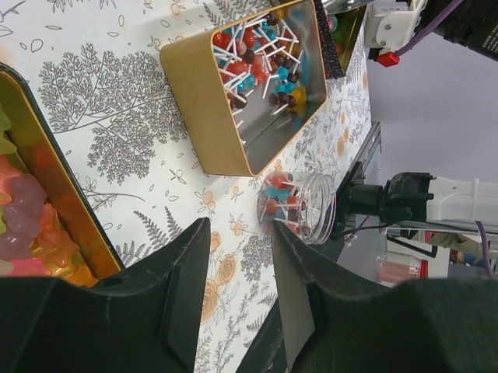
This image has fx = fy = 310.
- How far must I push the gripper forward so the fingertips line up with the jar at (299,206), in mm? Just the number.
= 116
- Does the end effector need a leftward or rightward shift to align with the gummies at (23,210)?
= left
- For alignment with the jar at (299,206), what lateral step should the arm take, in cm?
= right: 6.2
